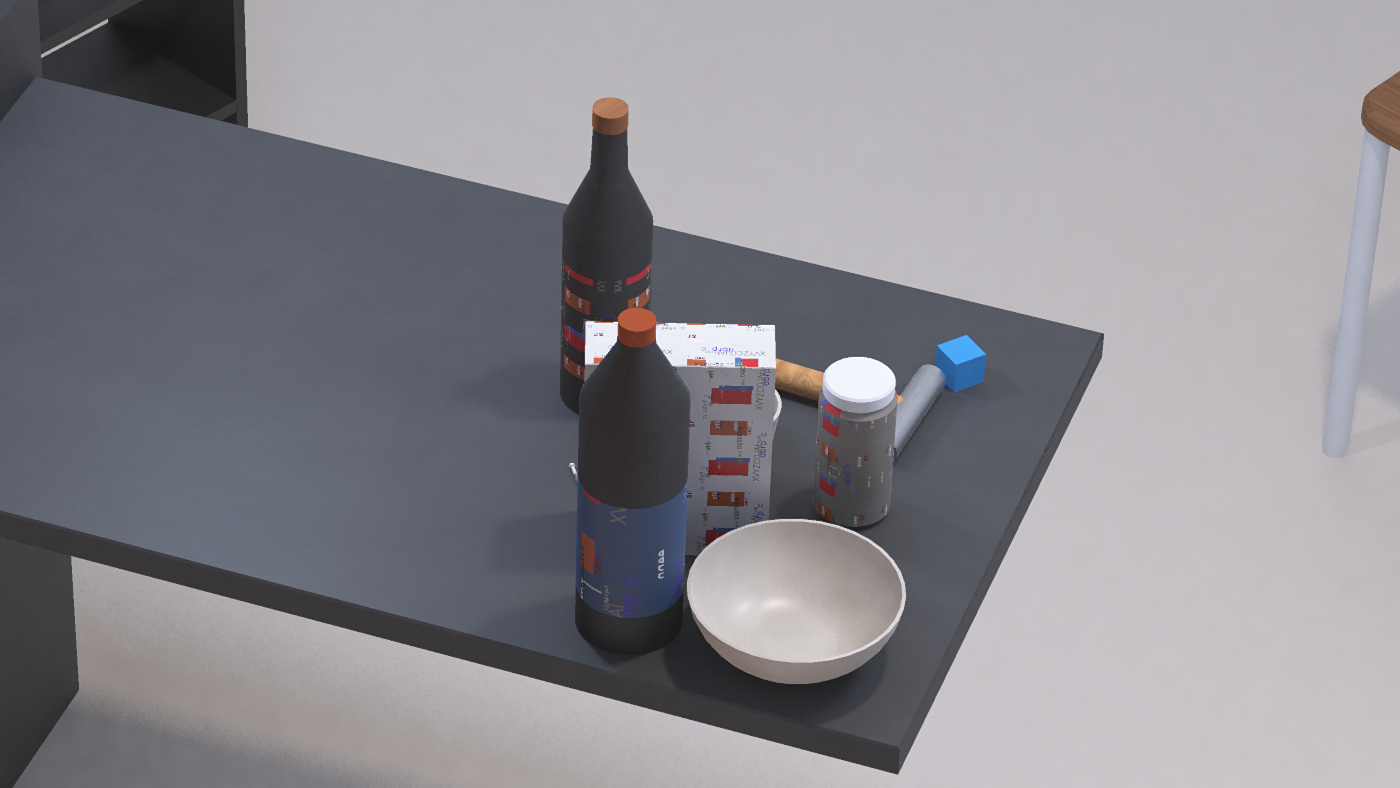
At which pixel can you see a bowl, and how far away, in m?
[795,599], 4.317 m

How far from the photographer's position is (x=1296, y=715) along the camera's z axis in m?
5.39

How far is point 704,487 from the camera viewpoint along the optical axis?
170.08 inches

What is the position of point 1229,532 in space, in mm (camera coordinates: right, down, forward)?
(564, 148, 5610)

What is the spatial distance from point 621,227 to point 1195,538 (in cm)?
138.5

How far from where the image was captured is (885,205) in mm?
6046

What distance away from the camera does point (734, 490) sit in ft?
14.18

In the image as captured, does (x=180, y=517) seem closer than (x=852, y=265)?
Yes

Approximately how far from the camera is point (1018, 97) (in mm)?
6220

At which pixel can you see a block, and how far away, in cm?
[961, 363], 452.9 cm

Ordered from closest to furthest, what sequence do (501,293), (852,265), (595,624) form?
(595,624), (501,293), (852,265)

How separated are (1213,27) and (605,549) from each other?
2.32 metres

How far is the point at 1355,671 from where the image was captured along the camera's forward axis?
5.44m

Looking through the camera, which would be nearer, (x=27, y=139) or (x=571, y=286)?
(x=571, y=286)

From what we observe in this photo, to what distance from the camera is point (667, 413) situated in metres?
4.13

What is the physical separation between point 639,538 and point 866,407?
246mm

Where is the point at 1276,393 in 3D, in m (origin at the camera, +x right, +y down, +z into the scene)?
(0.635, -0.001, 5.797)

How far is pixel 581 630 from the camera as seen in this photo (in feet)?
14.04

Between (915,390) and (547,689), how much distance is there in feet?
3.25
